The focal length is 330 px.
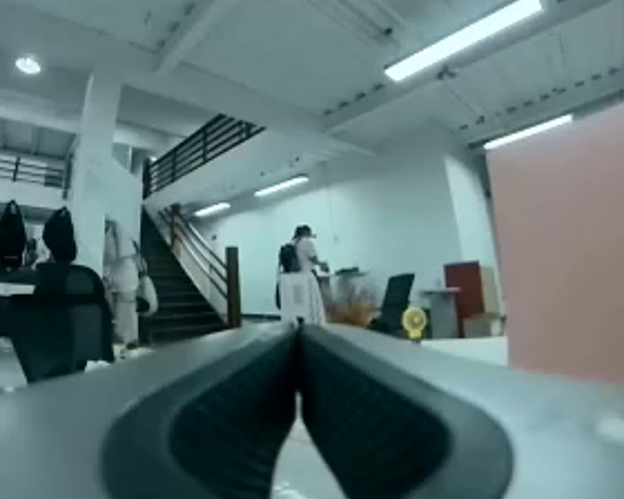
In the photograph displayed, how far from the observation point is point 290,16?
2000mm

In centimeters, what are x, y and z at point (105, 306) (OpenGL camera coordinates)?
(-91.6, -29.5, -140.4)

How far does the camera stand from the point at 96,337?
4.337 ft

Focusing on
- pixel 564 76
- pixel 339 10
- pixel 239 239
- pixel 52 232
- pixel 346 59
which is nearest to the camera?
pixel 52 232

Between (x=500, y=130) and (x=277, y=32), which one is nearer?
(x=277, y=32)

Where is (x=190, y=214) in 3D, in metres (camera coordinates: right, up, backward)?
(-2.307, 0.598, -6.169)

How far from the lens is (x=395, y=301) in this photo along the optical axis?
3.564 metres

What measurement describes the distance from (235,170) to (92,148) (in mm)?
3187

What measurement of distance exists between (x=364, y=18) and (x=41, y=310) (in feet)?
8.545

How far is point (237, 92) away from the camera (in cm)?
281.1

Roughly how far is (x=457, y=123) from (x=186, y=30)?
3605 millimetres

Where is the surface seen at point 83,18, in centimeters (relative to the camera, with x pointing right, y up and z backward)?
(-163.5, 154.5, -168.5)

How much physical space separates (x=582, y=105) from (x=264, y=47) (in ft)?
13.616

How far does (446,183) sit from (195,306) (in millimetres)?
3960

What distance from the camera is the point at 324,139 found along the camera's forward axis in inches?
145.57

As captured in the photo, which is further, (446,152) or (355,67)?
(446,152)

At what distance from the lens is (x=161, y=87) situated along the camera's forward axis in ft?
7.757

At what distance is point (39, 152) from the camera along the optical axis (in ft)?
5.572

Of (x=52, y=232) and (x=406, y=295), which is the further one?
(x=406, y=295)

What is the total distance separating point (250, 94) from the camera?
2922 mm

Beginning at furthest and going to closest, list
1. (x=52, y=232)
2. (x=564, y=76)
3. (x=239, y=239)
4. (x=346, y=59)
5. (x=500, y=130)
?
(x=239, y=239)
(x=500, y=130)
(x=564, y=76)
(x=346, y=59)
(x=52, y=232)

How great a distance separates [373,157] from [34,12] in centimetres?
408.1

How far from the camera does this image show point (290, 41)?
89.62 inches
